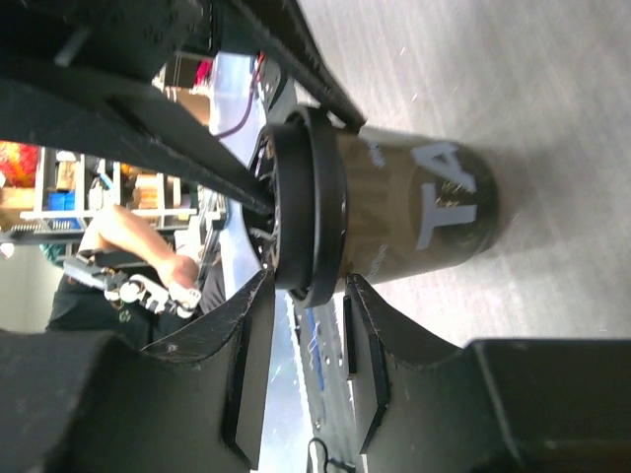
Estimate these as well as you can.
- Estimate how far from the lens the surface at (119,171) is.
A. 140 in B. 206 in C. 95 in D. 304 in
- A. 140 in
- What's the z-distance of the surface at (106,310) from the camera?
A. 19 in B. 38 in
- B. 38 in
- Give me the range from the camera to the surface at (105,178).
A. 140 in B. 90 in
- A. 140 in
- Camera distance of the surface at (504,222)?
A. 7 in B. 3 in C. 16 in D. 34 in
- A. 7 in
- Compared to the surface at (545,78), how much farther from the lens is the surface at (2,260)?
A. 129 in B. 245 in
- A. 129 in
